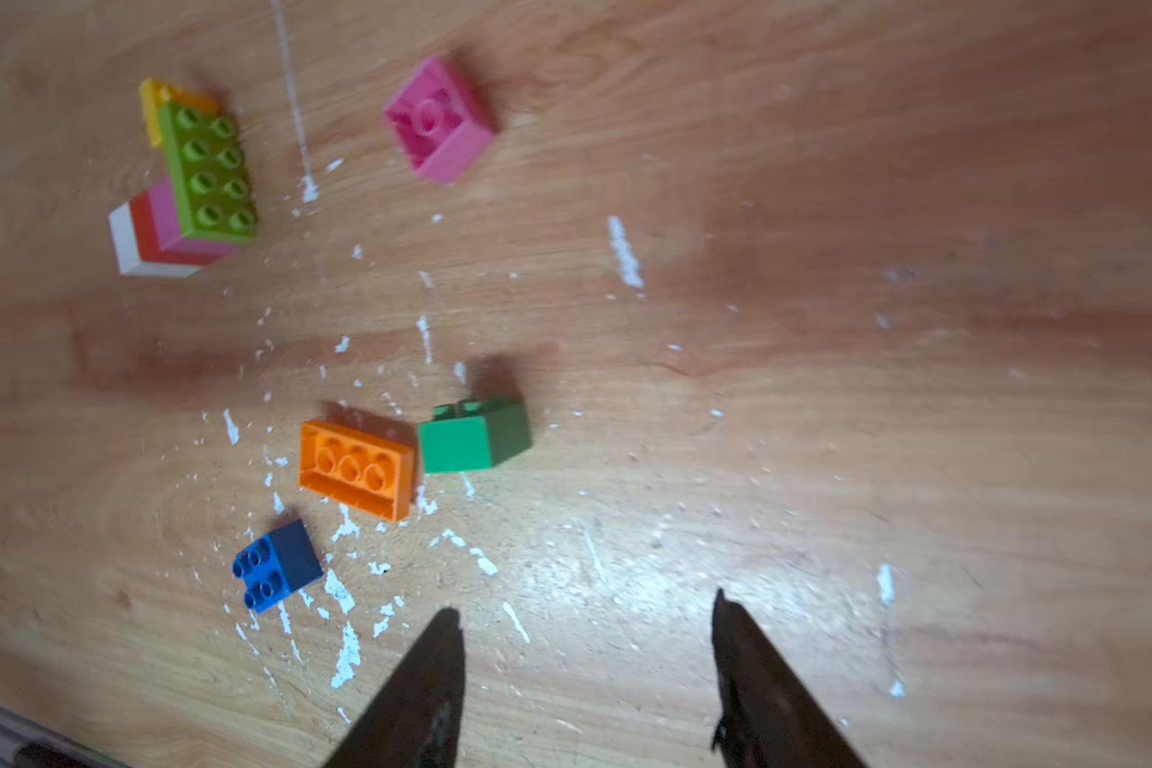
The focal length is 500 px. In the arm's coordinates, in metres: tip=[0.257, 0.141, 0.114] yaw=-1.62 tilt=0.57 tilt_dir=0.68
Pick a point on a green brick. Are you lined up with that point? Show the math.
Green brick: at (475, 435)
Spot straight below the gripper: (699, 479)
Offset right in the picture: about -0.077 m
Offset up in the picture: about 0.016 m
Picture right, in the arm's axes = (cos(yaw), sin(yaw)) = (cos(-1.62), sin(-1.62)) = (-0.049, -0.999)
Picture up, in the arm's axes = (-sin(yaw), cos(yaw)) = (0.999, -0.049)
Move = offset right * picture right + offset up * picture up = -0.077 * (-0.049, -0.999) + 0.016 * (0.999, -0.049) = (0.020, 0.076) m
Target = tip + move = (0.257, 0.141) + (0.020, 0.076) = (0.277, 0.217) m
Length of the move = sqrt(0.020^2 + 0.076^2) = 0.079 m
Lined up (within 0.02 m)? 0.079 >= 0.02, so no
